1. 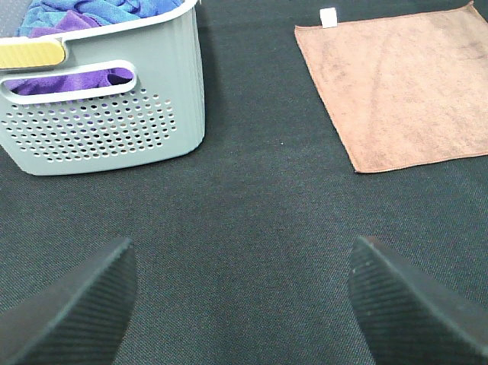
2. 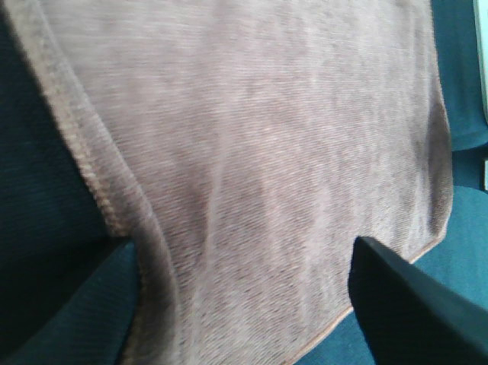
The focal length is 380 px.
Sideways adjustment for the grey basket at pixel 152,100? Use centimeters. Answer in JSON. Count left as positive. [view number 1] {"left_cm": 9.0}
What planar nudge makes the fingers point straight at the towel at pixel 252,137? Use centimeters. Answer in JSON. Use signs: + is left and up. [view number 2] {"left_cm": -0.5, "up_cm": 2.5}
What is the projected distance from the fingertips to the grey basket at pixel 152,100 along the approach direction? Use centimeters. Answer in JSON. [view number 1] {"value_cm": 29.0}
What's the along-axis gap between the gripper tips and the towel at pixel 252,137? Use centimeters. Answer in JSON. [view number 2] {"value_cm": 6.0}
